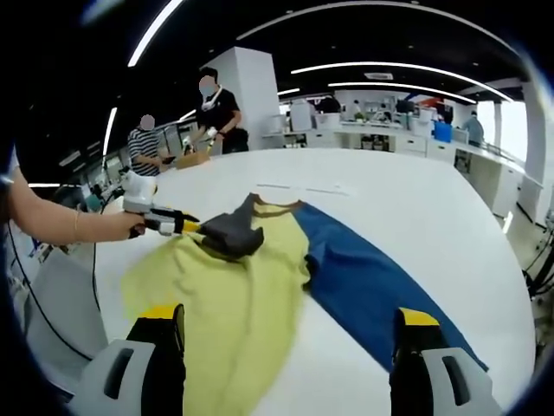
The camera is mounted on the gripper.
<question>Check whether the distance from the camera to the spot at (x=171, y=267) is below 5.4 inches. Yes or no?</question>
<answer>no</answer>
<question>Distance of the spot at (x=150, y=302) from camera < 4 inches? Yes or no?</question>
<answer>no</answer>
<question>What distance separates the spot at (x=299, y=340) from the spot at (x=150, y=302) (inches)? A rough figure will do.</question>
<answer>about 9 inches</answer>
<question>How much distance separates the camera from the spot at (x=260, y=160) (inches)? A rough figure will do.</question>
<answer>about 36 inches</answer>
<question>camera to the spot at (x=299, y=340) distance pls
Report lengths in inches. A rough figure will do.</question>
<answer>about 6 inches</answer>
